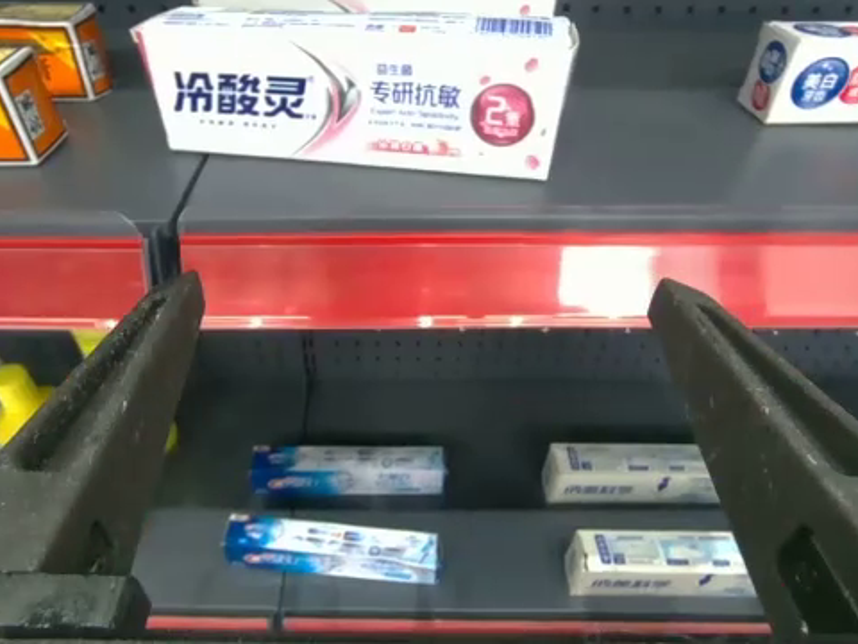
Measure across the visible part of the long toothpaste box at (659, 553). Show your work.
Real size: about 5.9 cm
Edges: (659, 595), (660, 531)
Apparent size = sqrt((660 - 659)^2 + (595 - 531)^2) = 64 px
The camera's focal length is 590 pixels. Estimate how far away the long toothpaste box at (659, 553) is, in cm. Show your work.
Distance = focal length * real size / apparent size = 590 * 5.9 / 64 = 54.4 cm
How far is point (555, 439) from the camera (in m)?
0.725
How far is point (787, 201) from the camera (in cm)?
25.7
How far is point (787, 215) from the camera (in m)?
0.249
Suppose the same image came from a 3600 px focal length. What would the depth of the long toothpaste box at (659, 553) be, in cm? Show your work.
Distance = focal length * real size / apparent size = 3600 * 5.9 / 64 = 331.9 cm
